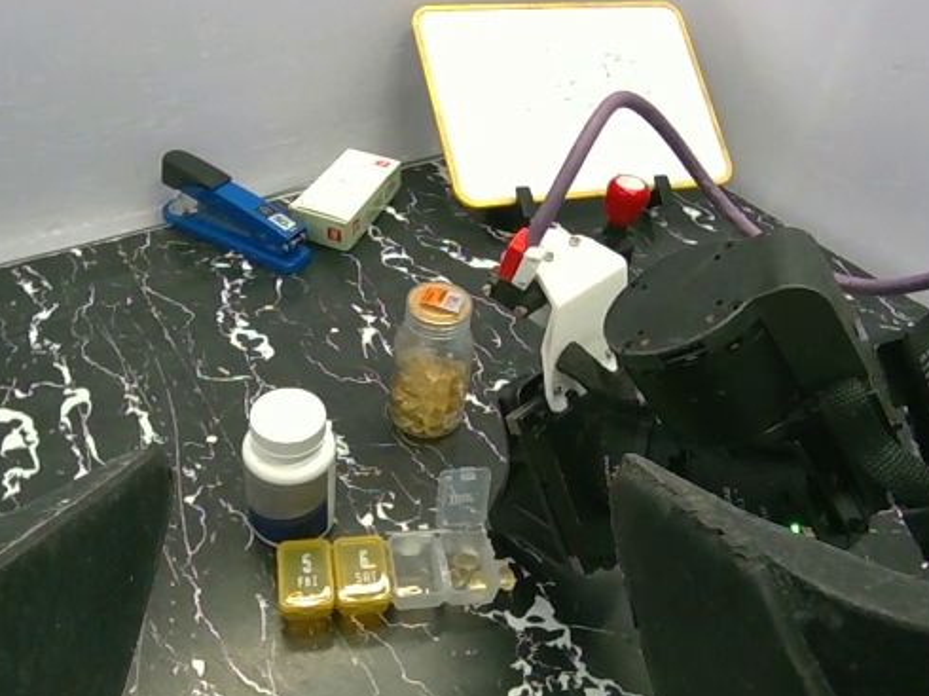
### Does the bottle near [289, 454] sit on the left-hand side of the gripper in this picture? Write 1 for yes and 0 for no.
1

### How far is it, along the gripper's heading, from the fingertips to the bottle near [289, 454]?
13.0 cm

